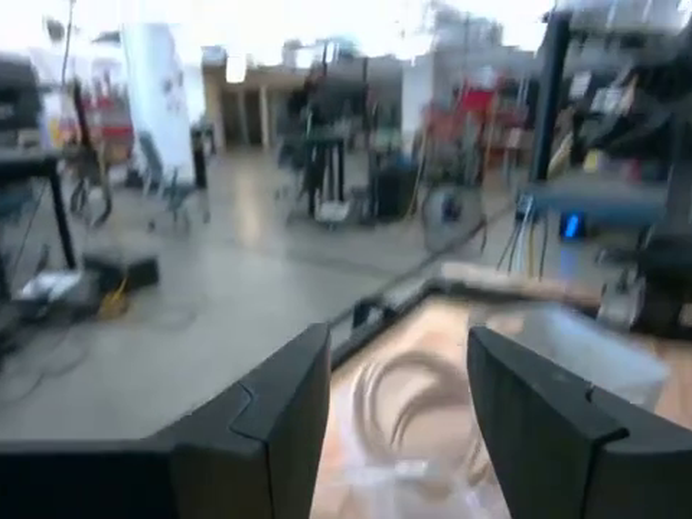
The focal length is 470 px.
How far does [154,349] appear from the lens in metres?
2.48

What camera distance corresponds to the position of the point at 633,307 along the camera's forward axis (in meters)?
0.70

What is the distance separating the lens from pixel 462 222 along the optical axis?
3.89 m

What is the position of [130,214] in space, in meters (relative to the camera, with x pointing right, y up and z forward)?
(-2.294, 0.483, 5.015)

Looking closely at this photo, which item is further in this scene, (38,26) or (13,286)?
(38,26)

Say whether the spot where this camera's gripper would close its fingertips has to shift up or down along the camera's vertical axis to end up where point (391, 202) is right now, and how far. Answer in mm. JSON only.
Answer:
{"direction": "up", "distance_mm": 555}

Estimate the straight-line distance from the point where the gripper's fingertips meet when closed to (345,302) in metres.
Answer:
2.77

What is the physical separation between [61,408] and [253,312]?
1.09 metres

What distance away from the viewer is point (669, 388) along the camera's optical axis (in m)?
0.49

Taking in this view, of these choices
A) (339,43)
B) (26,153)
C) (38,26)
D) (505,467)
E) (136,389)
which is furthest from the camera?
(339,43)

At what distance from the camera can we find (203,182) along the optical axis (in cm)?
547.1

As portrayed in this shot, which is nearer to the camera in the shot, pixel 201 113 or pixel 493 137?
pixel 493 137

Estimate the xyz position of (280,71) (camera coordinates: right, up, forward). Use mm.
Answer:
(-730, 2096, 5225)

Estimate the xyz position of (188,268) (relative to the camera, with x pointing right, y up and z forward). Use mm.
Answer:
(-1207, -73, 3599)

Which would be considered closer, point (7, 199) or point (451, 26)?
point (7, 199)

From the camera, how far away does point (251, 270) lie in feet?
11.43

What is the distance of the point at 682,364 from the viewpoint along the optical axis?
53.1 centimetres

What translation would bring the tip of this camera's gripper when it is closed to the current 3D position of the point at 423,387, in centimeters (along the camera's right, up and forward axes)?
(6.3, -10.6, 34.9)

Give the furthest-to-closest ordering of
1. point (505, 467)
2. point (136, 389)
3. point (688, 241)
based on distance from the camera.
point (136, 389)
point (688, 241)
point (505, 467)

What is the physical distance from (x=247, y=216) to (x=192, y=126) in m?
1.32

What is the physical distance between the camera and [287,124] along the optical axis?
4.71m

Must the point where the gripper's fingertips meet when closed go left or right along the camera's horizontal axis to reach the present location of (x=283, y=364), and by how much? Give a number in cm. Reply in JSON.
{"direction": "left", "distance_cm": 2.4}

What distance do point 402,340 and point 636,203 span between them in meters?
0.72

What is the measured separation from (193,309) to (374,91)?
2936 millimetres

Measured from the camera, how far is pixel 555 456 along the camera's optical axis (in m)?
0.07

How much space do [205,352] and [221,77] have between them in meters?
3.94

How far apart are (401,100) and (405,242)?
1782 millimetres
